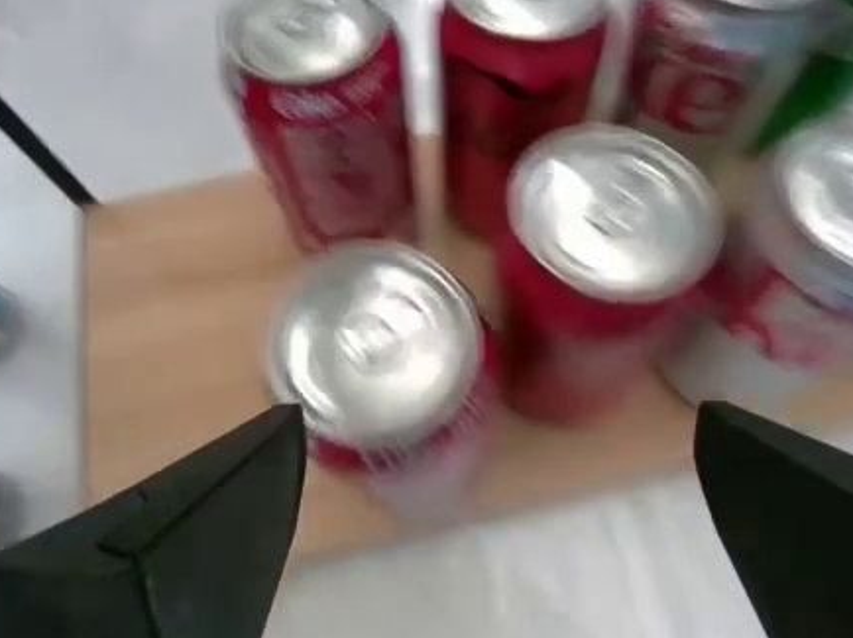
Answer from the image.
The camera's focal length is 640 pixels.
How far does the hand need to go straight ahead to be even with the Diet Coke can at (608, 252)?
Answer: 7.3 cm
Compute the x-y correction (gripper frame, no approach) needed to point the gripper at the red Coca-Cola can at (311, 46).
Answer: 5.3 cm left, 7.2 cm up
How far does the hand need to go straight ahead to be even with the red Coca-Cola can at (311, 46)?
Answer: 12.7 cm
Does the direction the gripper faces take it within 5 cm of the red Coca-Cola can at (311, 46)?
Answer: no
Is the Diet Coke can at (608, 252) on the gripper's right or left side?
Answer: right
